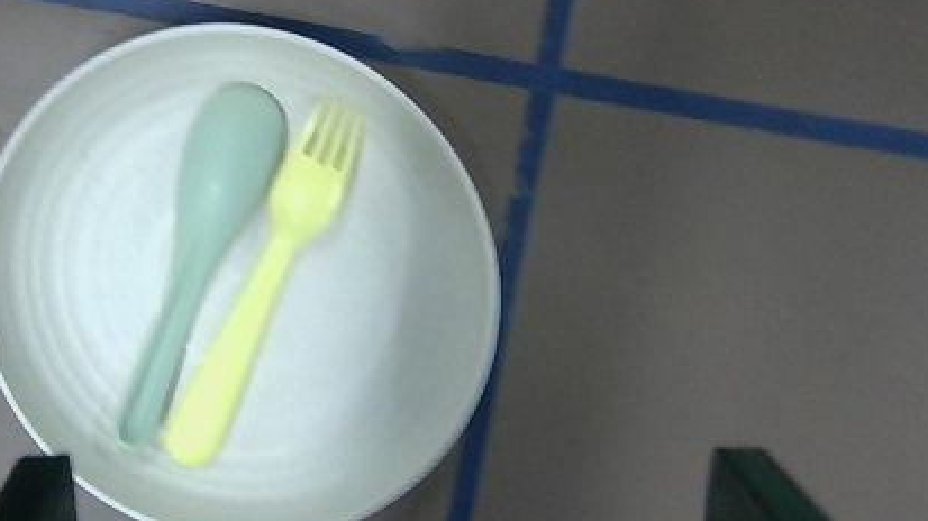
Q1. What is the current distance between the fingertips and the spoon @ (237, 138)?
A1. 0.247 m

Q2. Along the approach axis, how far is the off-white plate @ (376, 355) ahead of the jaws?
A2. 0.258 m

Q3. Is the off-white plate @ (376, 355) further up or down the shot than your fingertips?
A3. up

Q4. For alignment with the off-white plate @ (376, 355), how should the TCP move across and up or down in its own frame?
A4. right 0.008 m, down 0.071 m

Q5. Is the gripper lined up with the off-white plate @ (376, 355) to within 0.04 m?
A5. nope

